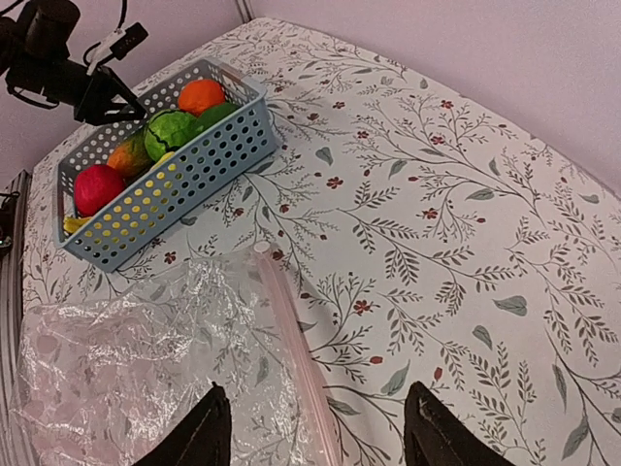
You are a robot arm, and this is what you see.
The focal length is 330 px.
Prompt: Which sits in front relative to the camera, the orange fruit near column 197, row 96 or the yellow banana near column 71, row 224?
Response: It looks like the yellow banana is nearer.

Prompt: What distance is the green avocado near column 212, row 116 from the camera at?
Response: The depth is 35.7 centimeters.

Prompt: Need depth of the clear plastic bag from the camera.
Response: 27.6 centimeters or so.

